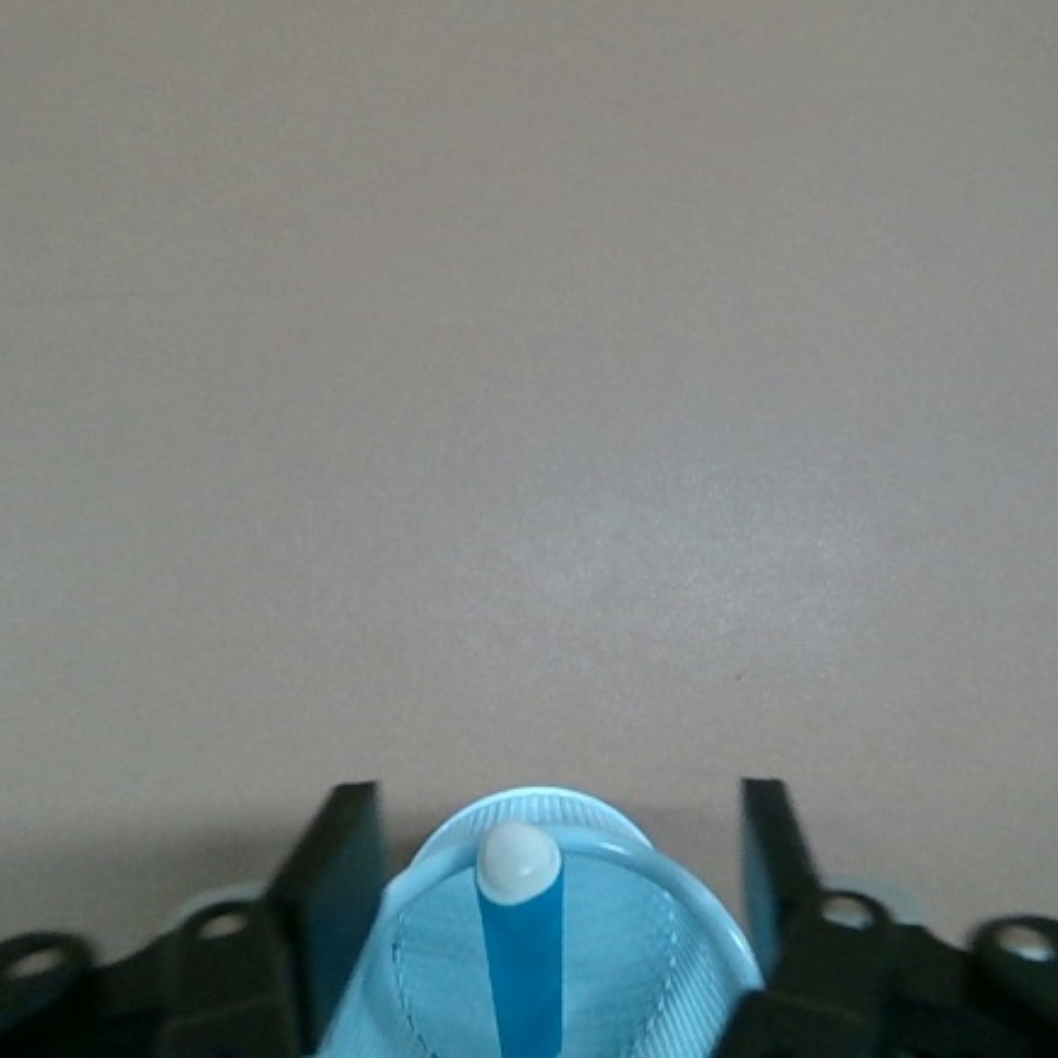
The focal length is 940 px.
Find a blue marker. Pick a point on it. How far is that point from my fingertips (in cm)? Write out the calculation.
Where the fingertips would meet: at (559, 821), depth ≈ 16.4 cm
Blue marker: at (521, 962), depth ≈ 18.1 cm
Forward = object depth - fingertip depth = 18.1 - 16.4 = 1.7 cm
Right of the fingertips ≈ -0.8 cm
Down from the fingertips ≈ 3.4 cm
Total distance = √(forward² + right² + down²) = √(1.7² + (-0.8)² + 3.4²) = 3.9 cm
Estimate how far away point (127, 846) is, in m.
0.255
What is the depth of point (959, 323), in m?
0.312
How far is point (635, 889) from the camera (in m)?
0.230
